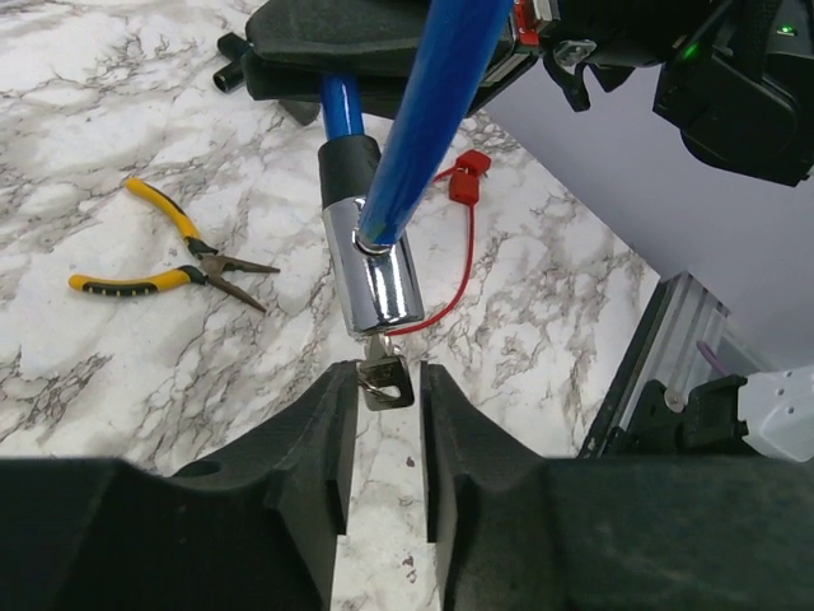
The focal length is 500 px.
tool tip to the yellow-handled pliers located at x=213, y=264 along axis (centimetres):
23
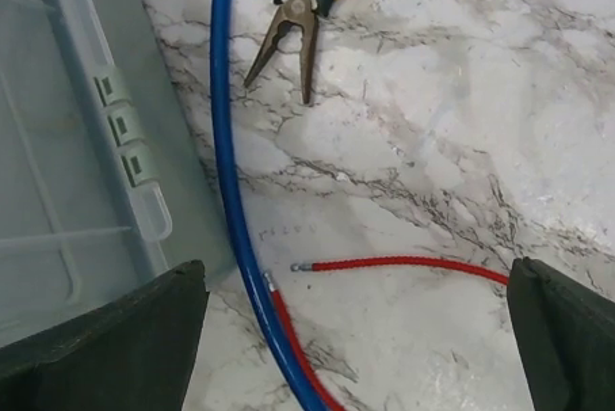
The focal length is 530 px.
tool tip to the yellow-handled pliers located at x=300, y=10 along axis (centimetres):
23
